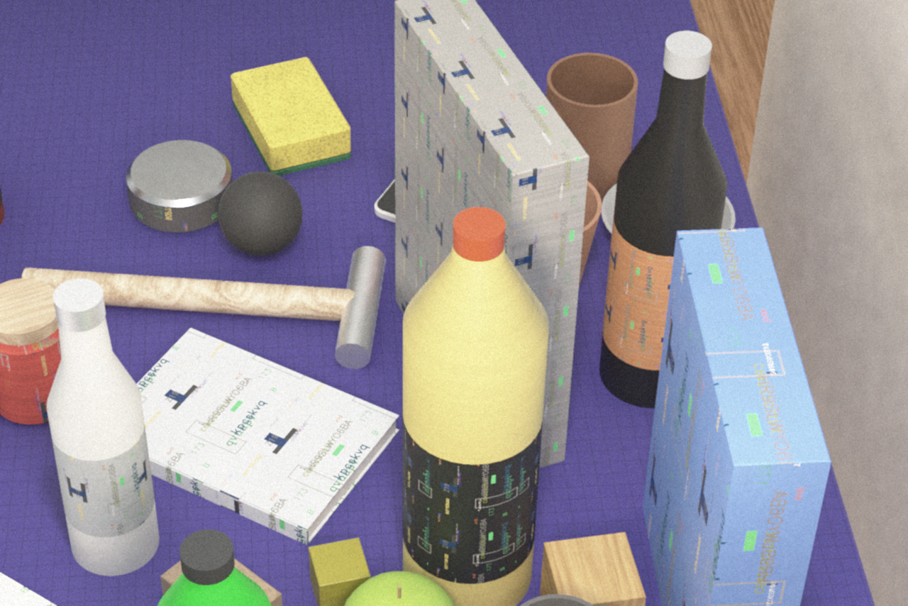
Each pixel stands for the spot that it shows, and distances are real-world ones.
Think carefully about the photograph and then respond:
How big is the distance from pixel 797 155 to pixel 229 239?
662 millimetres

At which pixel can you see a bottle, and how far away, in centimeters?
(99,441), 125.1 centimeters

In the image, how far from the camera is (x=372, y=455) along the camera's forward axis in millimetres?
1419

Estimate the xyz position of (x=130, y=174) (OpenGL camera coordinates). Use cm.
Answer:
(-26.1, 10.3, -159.8)

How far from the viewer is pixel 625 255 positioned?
4.534 feet

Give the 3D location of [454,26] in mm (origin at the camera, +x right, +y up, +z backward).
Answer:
(0, 186, -1332)

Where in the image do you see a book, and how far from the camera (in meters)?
[257,434], 1.416 meters

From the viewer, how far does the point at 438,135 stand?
1.34 m

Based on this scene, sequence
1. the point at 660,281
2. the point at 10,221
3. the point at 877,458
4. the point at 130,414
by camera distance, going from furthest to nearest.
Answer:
the point at 877,458
the point at 10,221
the point at 660,281
the point at 130,414

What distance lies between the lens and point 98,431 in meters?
1.25

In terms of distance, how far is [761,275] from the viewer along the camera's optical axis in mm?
1188

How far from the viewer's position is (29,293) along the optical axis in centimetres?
140.3

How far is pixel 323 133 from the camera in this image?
164.4 cm

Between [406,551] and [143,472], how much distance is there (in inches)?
7.12

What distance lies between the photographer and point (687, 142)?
132.1 centimetres

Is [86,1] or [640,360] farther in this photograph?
[86,1]

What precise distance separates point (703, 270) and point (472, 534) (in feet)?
0.74

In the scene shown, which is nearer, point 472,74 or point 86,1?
point 472,74

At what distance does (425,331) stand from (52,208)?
1.831ft
